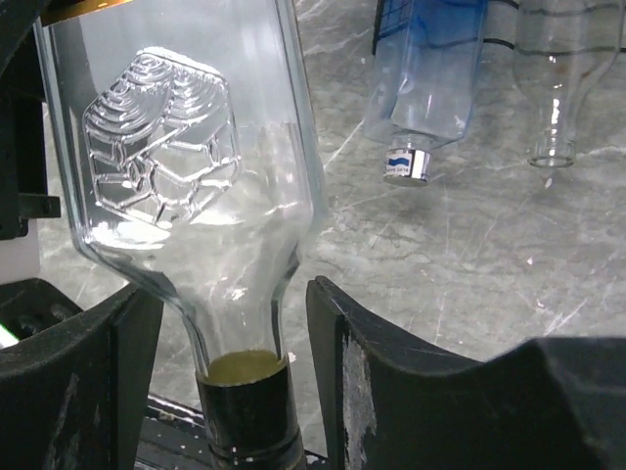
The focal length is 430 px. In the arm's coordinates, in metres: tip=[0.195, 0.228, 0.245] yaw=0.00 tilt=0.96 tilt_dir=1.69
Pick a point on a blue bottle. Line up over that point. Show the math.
Blue bottle: pixel (428, 39)
Spot straight below the gripper: (234, 286)
Error right in the image ≈ 0.106 m
Error up in the image ≈ 0.168 m
Image right, in the arm's axes = (cos(yaw), sin(yaw)) = (cos(0.00), sin(0.00)) = (1.000, 0.000)
Image up, in the arm's axes = (-sin(yaw), cos(yaw)) = (0.000, 1.000)
Move = error right × image right + error up × image up = 0.106 × (1.000, 0.000) + 0.168 × (0.000, 1.000) = (0.106, 0.168) m
New position = tip + move = (0.195, 0.228) + (0.106, 0.168) = (0.301, 0.396) m
Length of the move = √(0.106² + 0.168²) = 0.199 m
Lined up already (within 0.02 m)? 0.199 ≥ 0.02, so no
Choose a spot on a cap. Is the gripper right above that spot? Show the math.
Cap: pixel (406, 173)
Spot straight below the gripper: (234, 286)
Error right in the image ≈ 0.089 m
Error up in the image ≈ 0.074 m
Image right, in the arm's axes = (cos(yaw), sin(yaw)) = (cos(0.00), sin(0.00)) = (1.000, 0.000)
Image up, in the arm's axes = (-sin(yaw), cos(yaw)) = (0.000, 1.000)
Move = error right × image right + error up × image up = 0.089 × (1.000, 0.000) + 0.074 × (0.000, 1.000) = (0.089, 0.074) m
New position = tip + move = (0.195, 0.228) + (0.089, 0.074) = (0.284, 0.302) m
Length of the move = √(0.089² + 0.074²) = 0.116 m
Lined up (within 0.02 m)? 0.116 ≥ 0.02, so no
